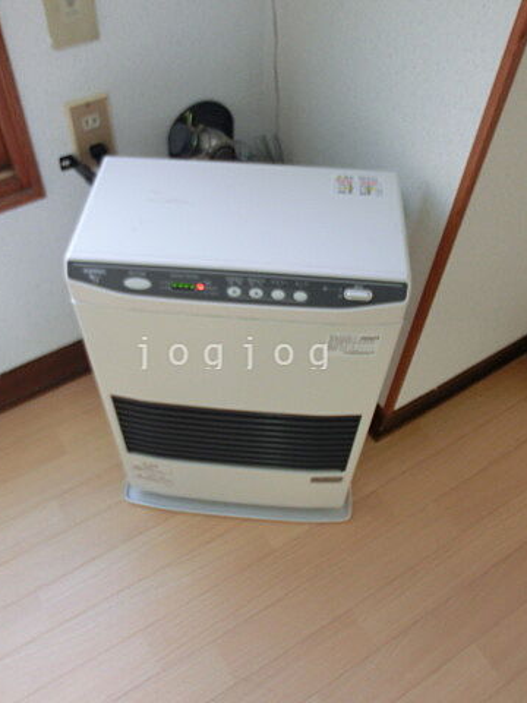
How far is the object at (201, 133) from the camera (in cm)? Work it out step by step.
Edge pixels: (167, 132), (234, 132)
True span ≈ 12.5 cm
Span in pixels = 234 − 167 = 67 px
Focal length ≈ 570 px
Distance = focal length × true span / span in pixels = 570 × 12.5 / 67 = 106.3 cm
